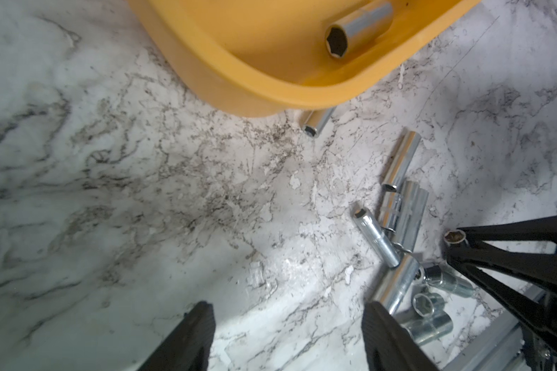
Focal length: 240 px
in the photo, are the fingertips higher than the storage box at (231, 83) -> no
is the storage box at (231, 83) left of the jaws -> yes
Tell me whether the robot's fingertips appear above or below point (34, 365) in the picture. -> above
